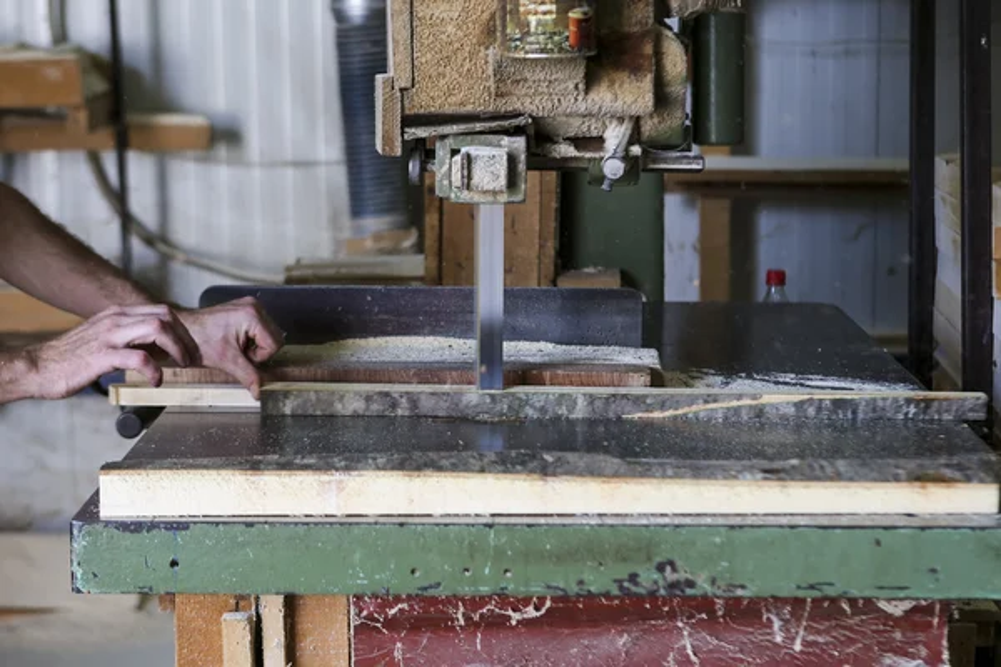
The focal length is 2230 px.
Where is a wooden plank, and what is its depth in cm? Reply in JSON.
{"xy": [613, 404], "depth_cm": 229.1}
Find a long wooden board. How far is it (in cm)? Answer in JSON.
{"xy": [541, 467], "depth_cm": 209.2}
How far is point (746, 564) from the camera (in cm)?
205.1
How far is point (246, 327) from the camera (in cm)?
240.6
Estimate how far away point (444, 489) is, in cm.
207.5
